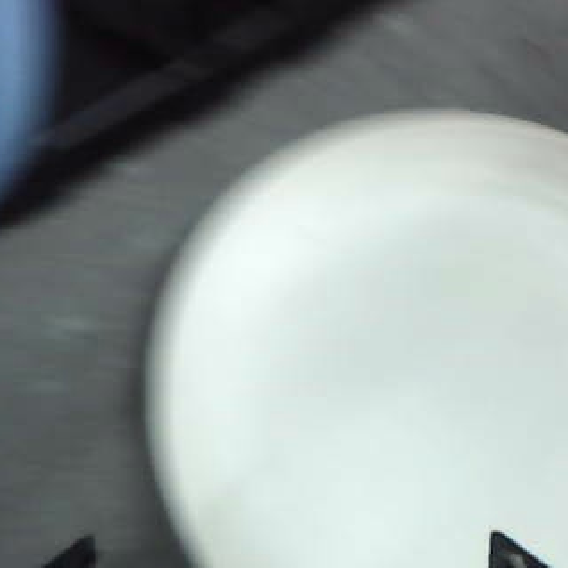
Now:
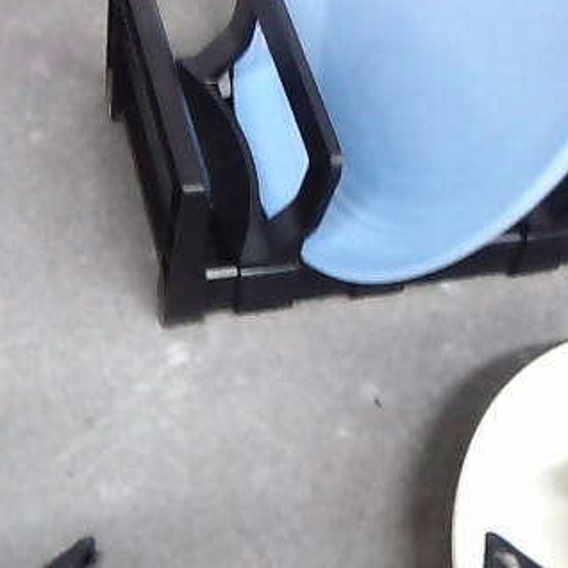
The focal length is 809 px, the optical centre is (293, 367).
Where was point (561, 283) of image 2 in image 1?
[248, 104]
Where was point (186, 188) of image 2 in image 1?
out of view
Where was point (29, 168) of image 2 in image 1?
out of view
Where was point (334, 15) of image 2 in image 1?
out of view
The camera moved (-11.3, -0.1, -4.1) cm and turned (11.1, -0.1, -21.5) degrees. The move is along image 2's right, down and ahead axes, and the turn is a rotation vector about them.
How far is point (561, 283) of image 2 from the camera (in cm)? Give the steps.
Match in image 1: (248, 104)
Lens distortion: small
Corrected for the turn = (248, 104) rotated by (-11.1, 0.1, 21.5) degrees = (318, 268)
Shift in x = 318 − 561 = -243 px
Pixels from centre = 318 − 293 = 25 px
Depth = (focal length × move right − pixels from centre × move ahead) ÷ shift = (809 × (-11.3) − 25 × (-4.1)) ÷ (-243) = (-9141.7 − (-102.5)) ÷ (-243) = -9039.2 ÷ (-243) = 37.2 cm
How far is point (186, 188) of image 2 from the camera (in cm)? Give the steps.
Match in image 1: out of view, so can't triangulate
Estimated depth ≈ 25.2 cm
